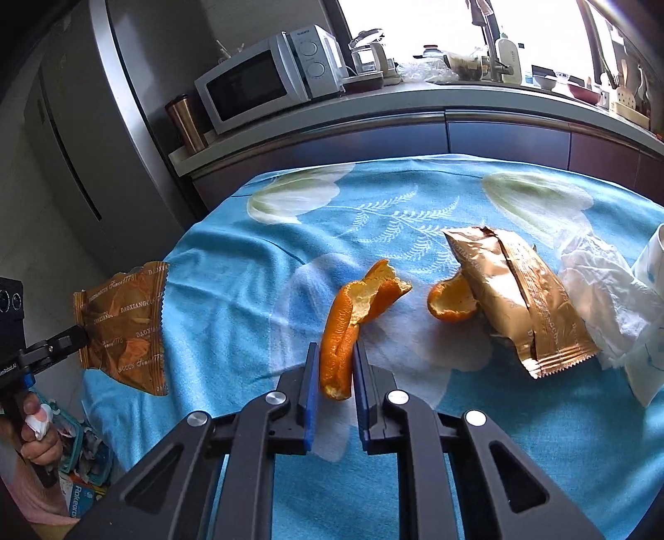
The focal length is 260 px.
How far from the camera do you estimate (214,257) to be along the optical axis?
0.881 ft

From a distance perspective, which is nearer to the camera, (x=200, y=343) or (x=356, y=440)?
(x=356, y=440)

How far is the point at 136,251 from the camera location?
2.715 feet

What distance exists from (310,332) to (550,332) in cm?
14.1

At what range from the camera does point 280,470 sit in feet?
0.346

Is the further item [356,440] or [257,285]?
[257,285]

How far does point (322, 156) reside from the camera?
1.802 feet

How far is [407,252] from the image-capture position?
19.0 cm

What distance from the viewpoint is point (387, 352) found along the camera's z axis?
0.457 ft

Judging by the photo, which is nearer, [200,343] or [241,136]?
[200,343]

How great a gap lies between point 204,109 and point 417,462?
1.018 meters

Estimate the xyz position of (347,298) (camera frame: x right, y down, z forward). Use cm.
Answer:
(0.7, 0.6, 13.8)

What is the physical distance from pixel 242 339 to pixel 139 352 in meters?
0.077

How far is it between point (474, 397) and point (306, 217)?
23.4cm

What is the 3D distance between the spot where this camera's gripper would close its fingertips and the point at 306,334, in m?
0.039

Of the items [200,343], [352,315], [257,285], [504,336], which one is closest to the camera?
[504,336]

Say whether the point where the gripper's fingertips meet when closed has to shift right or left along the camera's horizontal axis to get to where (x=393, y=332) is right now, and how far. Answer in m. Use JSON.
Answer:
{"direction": "right", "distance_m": 0.034}

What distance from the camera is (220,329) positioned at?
0.614 feet

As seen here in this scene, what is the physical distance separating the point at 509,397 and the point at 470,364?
0.099 ft

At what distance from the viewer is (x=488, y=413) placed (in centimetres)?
9.8

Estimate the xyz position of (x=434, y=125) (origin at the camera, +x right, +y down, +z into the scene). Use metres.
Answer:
(0.214, -0.348, 0.436)

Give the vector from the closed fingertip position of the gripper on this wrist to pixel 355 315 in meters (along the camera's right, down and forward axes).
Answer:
(0.010, -0.022, 0.006)

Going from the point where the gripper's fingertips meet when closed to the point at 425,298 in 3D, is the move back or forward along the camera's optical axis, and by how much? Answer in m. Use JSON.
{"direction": "forward", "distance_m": 0.027}

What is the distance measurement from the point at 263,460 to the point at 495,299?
116 millimetres

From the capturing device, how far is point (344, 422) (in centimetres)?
11.8

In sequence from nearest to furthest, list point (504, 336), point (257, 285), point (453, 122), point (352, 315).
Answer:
point (504, 336) → point (352, 315) → point (257, 285) → point (453, 122)

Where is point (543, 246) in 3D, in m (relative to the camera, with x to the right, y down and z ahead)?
(0.168, -0.033, 0.152)
